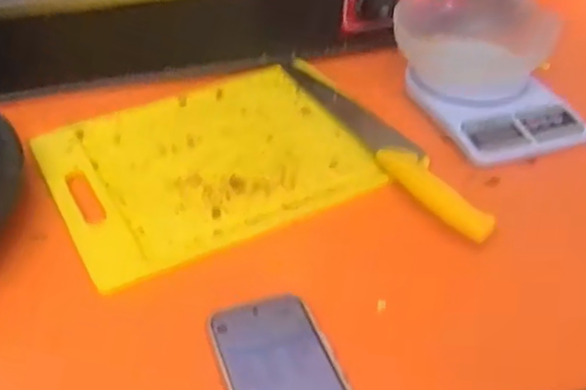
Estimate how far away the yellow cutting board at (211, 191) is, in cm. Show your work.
Edge pixels: (70, 239), (352, 133)
Real size parallel to the image plane ≈ 31.2 cm
Apparent size = sqrt((352 - 70)^2 + (239 - 133)^2) = 301 px
Focal length ≈ 610 px
Depth = focal length * real size / apparent size = 610 * 31.2 / 301 = 63.2 cm
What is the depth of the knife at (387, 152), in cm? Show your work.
Edge pixels: (292, 60), (485, 241)
Real size parallel to the image plane ≈ 27.0 cm
Apparent size = sqrt((485 - 292)^2 + (241 - 60)^2) = 265 px
Depth = focal length * real size / apparent size = 610 * 27.0 / 265 = 62.2 cm
